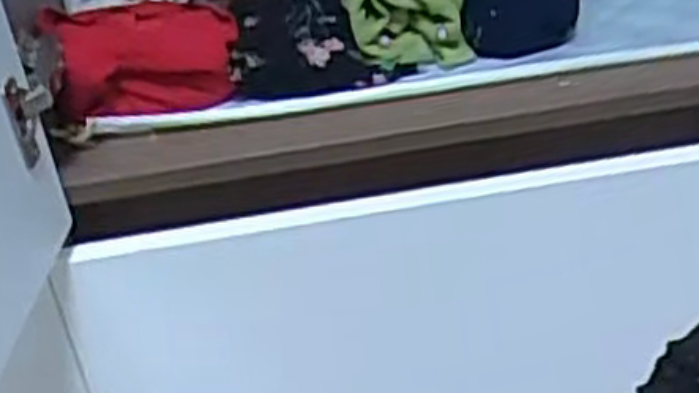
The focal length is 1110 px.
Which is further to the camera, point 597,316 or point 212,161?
point 597,316

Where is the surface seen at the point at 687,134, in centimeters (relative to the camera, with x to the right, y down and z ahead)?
(25.0, -4.6, 81.1)

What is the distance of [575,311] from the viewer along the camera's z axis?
0.892 meters

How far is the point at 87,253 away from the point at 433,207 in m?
0.251

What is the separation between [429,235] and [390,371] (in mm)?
140

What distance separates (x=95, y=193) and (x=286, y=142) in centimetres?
14.0

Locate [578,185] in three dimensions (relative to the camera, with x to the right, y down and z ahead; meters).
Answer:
(0.170, -0.008, 0.819)

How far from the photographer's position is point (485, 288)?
34.43 inches

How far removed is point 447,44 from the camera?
857 mm

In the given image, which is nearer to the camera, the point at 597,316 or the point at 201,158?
the point at 201,158

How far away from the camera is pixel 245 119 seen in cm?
82.9

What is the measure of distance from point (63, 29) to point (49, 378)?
268 millimetres

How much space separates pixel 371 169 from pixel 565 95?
0.152m

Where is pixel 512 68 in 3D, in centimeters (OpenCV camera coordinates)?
(12.5, -9.8, 84.3)

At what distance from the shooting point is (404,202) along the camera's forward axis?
0.810m

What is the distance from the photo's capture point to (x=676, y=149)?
2.670 feet

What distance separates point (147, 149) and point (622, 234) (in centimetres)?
36.7

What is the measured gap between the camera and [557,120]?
0.802 m

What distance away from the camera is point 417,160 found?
2.619ft

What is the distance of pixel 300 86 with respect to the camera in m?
0.834
